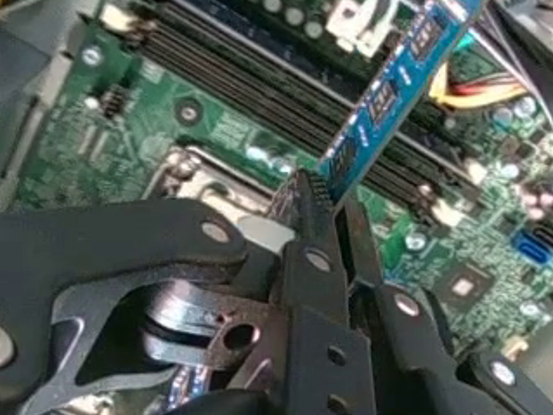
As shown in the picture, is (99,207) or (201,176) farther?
(201,176)

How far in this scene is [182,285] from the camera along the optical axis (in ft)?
0.363

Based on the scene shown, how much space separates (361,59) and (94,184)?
0.126 meters

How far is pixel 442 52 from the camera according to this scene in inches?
5.75

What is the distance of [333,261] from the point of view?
0.427 ft

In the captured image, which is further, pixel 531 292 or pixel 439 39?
pixel 531 292

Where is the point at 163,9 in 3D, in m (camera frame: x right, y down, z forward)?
(-0.042, -0.073, 0.259)

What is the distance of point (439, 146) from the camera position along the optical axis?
275mm

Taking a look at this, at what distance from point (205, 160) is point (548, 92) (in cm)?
13.9

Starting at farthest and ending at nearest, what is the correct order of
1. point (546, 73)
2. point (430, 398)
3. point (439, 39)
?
point (546, 73) > point (439, 39) > point (430, 398)

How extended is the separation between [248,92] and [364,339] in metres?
0.186

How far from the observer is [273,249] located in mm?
132

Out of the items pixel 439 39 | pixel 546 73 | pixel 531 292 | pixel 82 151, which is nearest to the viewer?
pixel 439 39

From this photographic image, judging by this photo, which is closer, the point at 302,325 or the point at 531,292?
the point at 302,325

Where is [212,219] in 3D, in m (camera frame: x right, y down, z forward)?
(-0.011, 0.002, 0.121)

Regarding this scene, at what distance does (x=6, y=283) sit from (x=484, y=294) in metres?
0.271

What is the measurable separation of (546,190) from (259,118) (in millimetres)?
123

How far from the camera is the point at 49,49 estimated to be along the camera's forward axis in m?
0.286

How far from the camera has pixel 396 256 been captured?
31.2cm

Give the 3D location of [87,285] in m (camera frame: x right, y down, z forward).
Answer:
(-0.025, 0.011, 0.092)

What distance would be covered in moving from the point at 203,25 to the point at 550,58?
4.73 inches

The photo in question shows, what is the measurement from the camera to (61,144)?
294mm

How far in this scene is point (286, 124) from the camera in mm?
282
